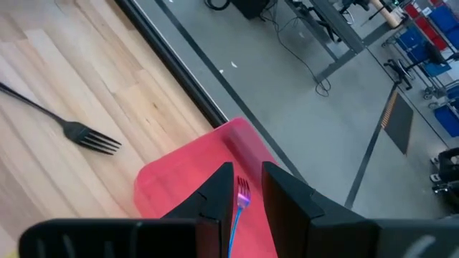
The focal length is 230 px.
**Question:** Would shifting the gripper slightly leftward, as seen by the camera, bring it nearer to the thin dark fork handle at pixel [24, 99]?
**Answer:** yes

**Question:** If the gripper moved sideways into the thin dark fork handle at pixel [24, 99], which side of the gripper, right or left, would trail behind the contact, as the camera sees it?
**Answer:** right

